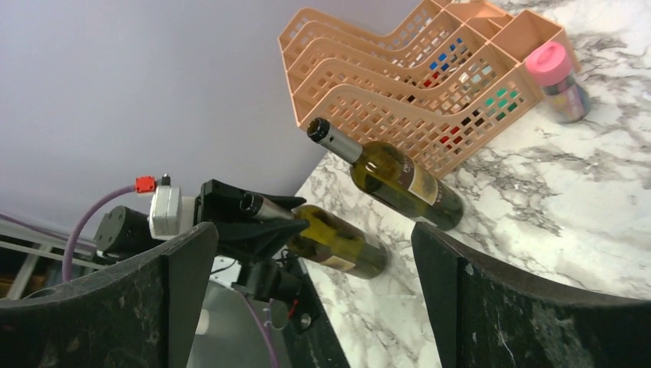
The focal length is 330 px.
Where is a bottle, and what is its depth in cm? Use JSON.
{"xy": [387, 175], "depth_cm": 42.0}
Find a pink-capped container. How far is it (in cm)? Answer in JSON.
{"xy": [548, 63], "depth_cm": 38.4}
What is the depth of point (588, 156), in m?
0.43
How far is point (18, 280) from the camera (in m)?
2.30
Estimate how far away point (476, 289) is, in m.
0.09
